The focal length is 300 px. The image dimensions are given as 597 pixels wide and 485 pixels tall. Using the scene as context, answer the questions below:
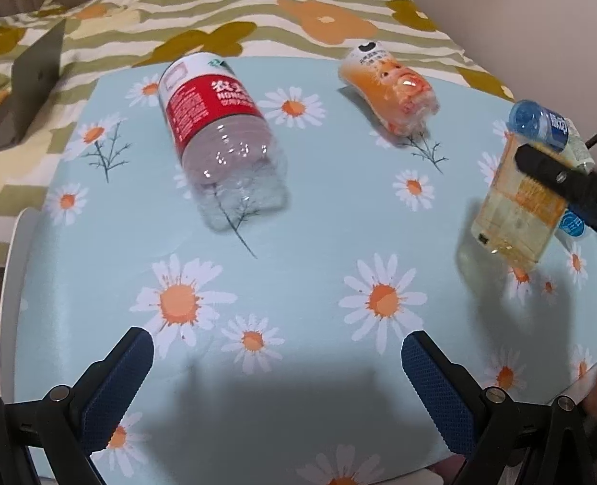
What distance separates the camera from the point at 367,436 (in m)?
0.15

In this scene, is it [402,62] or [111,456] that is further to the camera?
[402,62]

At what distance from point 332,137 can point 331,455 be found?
239mm

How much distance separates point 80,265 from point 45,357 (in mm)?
73

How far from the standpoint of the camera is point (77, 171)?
196 millimetres

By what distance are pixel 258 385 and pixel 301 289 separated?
0.07 meters

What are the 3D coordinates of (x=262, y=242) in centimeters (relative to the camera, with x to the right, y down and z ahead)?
(-2.4, 0.0, 19.6)

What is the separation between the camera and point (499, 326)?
7.68 inches

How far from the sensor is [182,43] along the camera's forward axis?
0.57m

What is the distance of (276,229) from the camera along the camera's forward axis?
0.20m

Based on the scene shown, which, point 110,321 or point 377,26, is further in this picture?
point 377,26

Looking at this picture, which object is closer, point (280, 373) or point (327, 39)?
point (280, 373)

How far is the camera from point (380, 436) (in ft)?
0.50

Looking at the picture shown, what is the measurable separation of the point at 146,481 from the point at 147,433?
0.116ft

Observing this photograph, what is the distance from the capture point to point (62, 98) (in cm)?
47.4

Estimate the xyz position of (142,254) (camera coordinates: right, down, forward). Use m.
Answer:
(-0.105, 0.008, 0.180)

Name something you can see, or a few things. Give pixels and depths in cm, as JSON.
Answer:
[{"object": "orange bottle", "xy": [392, 92], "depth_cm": 21.4}, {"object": "yellow cup", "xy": [516, 207], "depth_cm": 14.7}, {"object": "red-label bottle", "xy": [214, 112], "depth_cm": 15.9}]

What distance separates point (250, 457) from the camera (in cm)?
13.9
